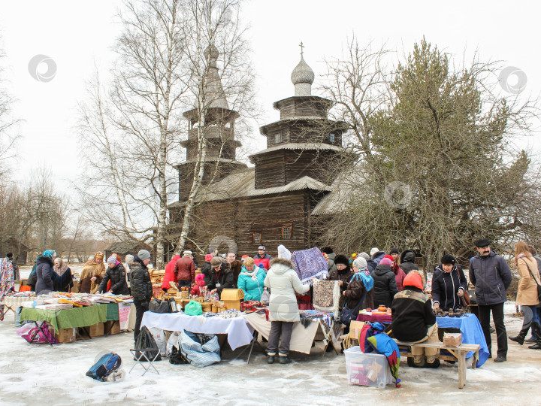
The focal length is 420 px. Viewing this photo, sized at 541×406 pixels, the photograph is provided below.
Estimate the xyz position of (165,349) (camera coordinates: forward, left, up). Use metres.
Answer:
(6.79, 1.69, -2.36)

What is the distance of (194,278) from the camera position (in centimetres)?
984

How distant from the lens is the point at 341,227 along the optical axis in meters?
15.3

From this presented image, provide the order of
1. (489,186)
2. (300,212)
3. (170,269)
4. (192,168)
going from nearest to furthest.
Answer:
1. (170,269)
2. (489,186)
3. (192,168)
4. (300,212)

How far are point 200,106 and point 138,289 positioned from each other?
10.3m

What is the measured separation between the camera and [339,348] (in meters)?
7.03

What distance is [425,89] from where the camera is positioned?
12.6 meters

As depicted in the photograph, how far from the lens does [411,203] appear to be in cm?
1314

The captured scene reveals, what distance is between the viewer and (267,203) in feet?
87.5

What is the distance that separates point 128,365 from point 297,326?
2610mm

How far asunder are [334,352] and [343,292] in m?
1.07

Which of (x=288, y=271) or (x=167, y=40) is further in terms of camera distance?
(x=167, y=40)

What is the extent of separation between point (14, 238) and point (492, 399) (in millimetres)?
45537

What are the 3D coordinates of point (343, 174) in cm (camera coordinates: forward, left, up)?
(1540, -263, 105)

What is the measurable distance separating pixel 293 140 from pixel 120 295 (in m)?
19.5

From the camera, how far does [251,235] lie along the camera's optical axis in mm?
27754

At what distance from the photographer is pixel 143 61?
1594cm

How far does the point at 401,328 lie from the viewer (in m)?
5.56

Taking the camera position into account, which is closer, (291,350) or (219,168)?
(291,350)

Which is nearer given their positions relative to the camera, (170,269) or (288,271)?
(288,271)

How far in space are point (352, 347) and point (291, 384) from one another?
95 centimetres

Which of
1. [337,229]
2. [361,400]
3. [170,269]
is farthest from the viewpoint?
[337,229]

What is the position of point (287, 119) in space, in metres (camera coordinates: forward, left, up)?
(27.25, -1.08, 5.35)
